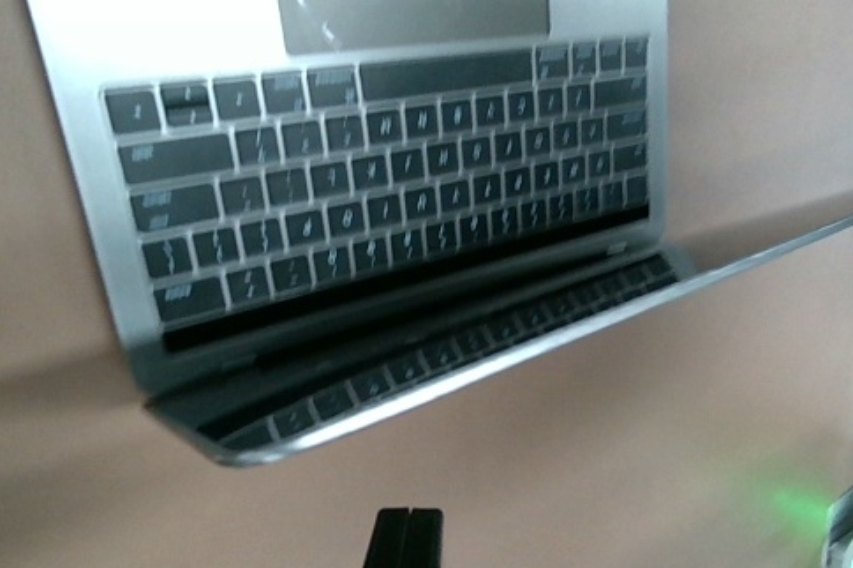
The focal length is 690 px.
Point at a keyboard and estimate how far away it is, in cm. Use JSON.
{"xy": [284, 186], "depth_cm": 28.8}
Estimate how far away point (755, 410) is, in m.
0.542
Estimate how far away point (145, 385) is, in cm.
27.7
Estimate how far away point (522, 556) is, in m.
0.434
